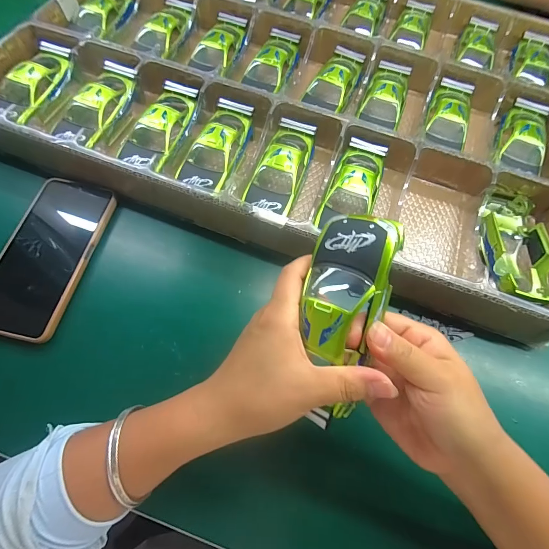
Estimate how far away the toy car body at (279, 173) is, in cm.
34.2
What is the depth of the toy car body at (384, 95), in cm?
40.0
